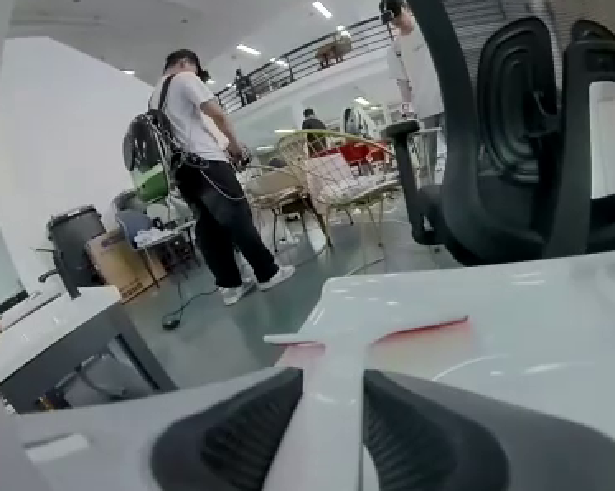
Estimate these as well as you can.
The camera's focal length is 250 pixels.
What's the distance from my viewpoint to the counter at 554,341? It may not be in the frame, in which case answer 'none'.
4.4 in
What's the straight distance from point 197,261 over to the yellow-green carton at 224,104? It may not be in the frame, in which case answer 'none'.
none
